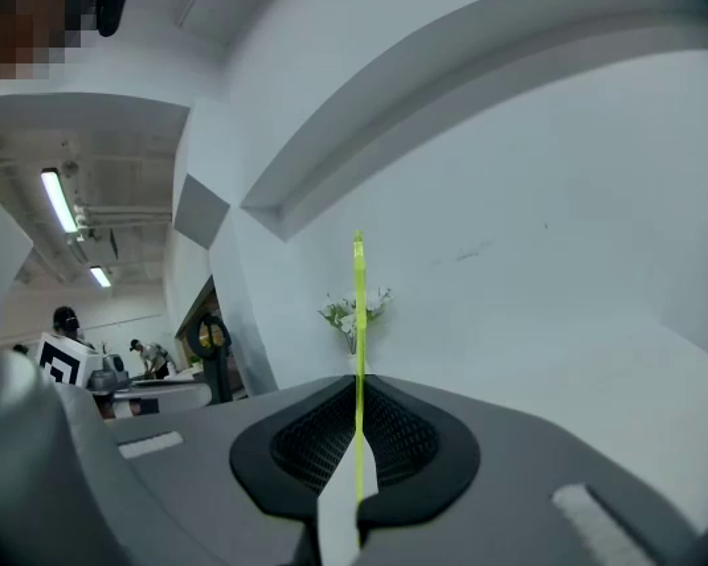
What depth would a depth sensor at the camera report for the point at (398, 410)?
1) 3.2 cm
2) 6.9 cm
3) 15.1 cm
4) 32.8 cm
2

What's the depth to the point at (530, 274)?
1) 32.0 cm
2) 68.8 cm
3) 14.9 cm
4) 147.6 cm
1

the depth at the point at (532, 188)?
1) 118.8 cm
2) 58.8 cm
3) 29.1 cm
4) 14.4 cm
3

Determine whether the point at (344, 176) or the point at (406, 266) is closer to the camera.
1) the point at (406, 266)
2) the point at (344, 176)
1

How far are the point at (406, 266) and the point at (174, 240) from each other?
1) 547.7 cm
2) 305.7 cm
2

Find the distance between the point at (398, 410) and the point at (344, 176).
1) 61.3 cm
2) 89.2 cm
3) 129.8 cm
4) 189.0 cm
1

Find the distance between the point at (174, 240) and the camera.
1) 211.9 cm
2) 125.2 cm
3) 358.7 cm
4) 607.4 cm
1

